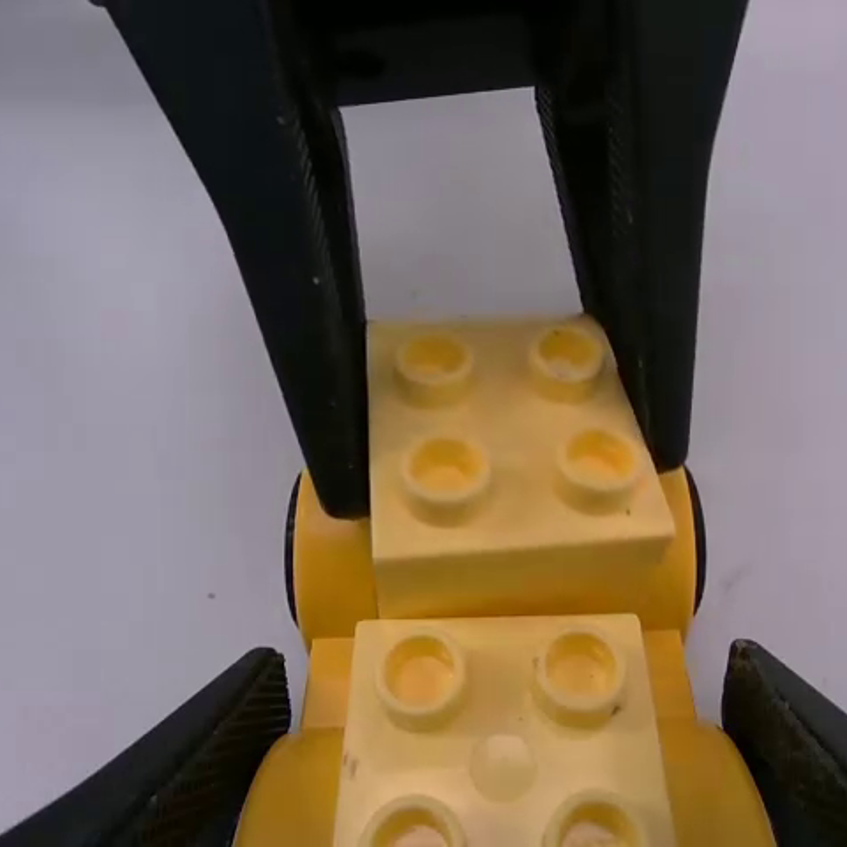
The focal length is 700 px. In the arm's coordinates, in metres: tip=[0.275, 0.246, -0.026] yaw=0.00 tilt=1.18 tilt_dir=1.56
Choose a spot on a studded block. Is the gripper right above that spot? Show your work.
Studded block: pixel (507, 514)
Spot straight below the gripper: (503, 685)
Gap right in the picture ≈ 0.001 m
Gap up in the picture ≈ 0.009 m
Picture right, in the arm's axes = (cos(yaw), sin(yaw)) = (cos(0.00), sin(0.00)) = (1.000, 0.000)
Picture up, in the arm's axes = (-sin(yaw), cos(yaw)) = (0.000, 1.000)
Move = gap right × picture right + gap up × picture up = 0.001 × (1.000, 0.000) + 0.009 × (0.000, 1.000) = (0.001, 0.009) m
New position = tip + move = (0.275, 0.246) + (0.001, 0.009) = (0.276, 0.255) m
Length of the move = √(0.001² + 0.009²) = 0.009 m
Lined up (within 0.02 m)? 0.009 < 0.02, so yes
